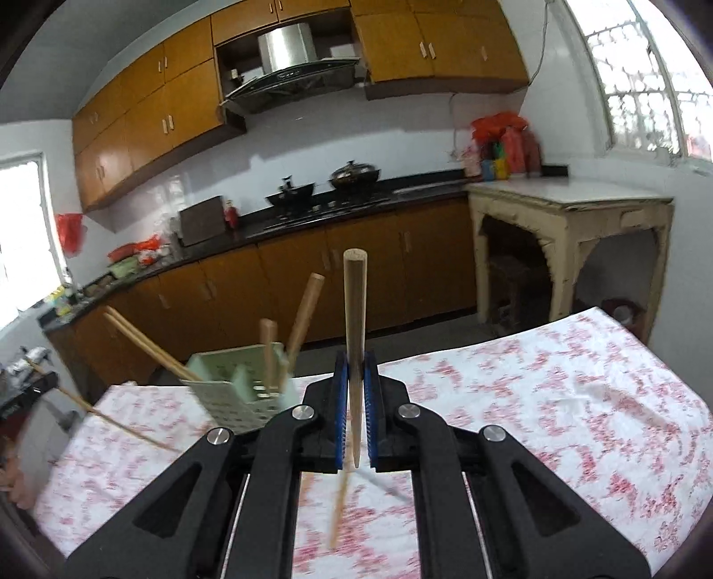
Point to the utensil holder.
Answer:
[240,392]

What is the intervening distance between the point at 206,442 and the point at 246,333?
169.8cm

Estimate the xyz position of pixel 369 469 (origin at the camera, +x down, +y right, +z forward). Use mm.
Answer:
(217, 15, 281)

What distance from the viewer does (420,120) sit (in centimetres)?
164.4

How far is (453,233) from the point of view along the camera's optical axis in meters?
1.399

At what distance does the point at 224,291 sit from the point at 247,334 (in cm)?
31.1

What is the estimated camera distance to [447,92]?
1.550m

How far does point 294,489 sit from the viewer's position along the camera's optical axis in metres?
0.054

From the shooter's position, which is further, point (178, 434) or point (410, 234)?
point (410, 234)

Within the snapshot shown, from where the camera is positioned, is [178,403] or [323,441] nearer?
[323,441]

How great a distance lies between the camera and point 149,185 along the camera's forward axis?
173.0 centimetres

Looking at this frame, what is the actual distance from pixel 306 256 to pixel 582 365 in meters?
1.313

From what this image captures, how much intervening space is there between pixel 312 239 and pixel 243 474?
54.64 inches

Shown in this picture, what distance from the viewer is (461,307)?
1.590 meters

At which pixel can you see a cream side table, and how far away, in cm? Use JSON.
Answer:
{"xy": [570, 232], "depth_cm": 58.7}

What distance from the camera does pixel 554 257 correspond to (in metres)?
0.679

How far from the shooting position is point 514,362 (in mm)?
385

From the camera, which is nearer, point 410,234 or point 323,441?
point 323,441

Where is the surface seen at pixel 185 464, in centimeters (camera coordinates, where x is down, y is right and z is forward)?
(4.6, -4.5, 5.1)
